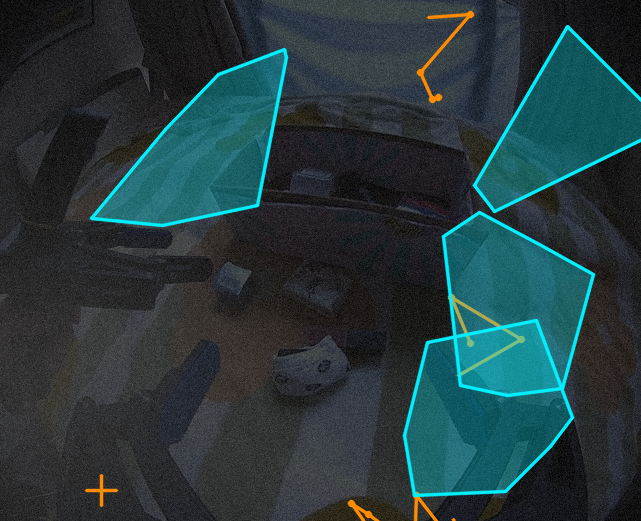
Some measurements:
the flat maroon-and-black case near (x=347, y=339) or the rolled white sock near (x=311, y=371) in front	The rolled white sock.
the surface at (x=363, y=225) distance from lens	23 centimeters.
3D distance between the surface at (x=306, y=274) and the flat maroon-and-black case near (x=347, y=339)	8 centimeters.
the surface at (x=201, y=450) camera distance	16 centimeters.
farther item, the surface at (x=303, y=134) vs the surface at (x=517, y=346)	The surface at (x=303, y=134).
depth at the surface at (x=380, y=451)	16 centimeters.
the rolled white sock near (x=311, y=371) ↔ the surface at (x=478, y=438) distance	15 centimeters.
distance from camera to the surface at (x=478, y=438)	5 centimeters.
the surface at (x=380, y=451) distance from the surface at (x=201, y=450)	16 centimeters.
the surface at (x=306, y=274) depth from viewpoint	26 centimeters.
